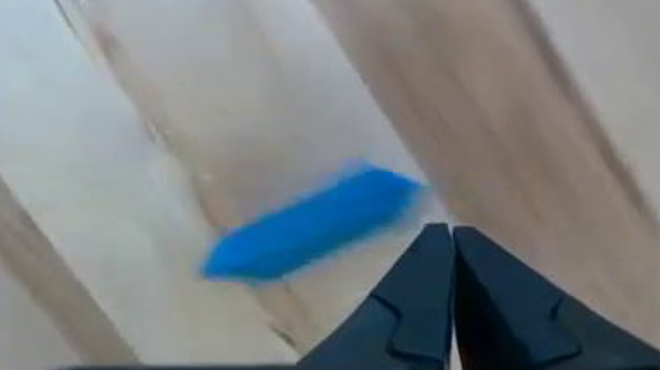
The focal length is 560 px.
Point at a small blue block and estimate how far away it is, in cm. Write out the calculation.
Pixel: (307, 224)
Edges: (200, 272), (417, 179)
Apparent size = sqrt((417 - 200)**2 + (272 - 179)**2) = 236 px
Actual size ~ 5.9 cm
Depth = focal length * actual size / apparent size = 560 * 5.9 / 236 = 14.0 cm
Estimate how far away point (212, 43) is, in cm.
13.3
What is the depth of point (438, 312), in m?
0.070
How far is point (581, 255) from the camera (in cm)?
14.3
